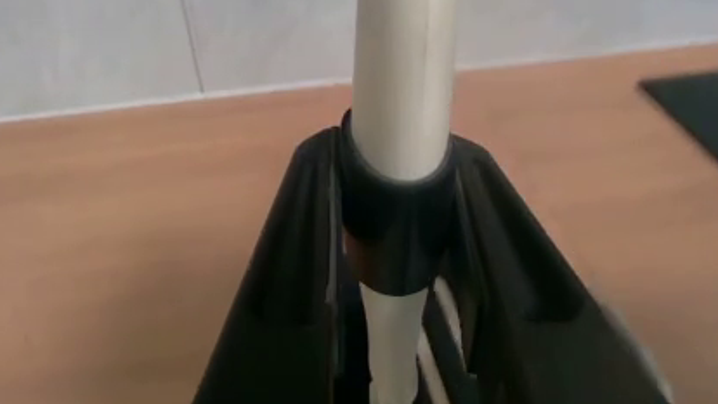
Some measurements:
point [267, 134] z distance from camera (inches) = 23.1
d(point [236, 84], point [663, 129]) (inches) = 19.3
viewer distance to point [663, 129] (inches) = 24.8
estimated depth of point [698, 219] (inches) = 21.0
